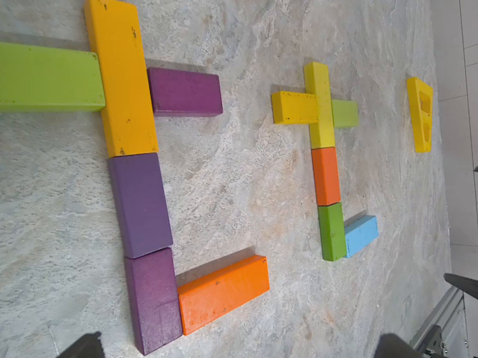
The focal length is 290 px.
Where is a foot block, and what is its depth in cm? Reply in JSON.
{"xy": [231, 286], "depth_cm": 22.5}
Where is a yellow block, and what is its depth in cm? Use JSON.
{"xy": [111, 17], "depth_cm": 17.3}
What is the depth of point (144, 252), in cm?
18.1
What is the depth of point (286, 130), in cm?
29.6
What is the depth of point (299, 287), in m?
0.299
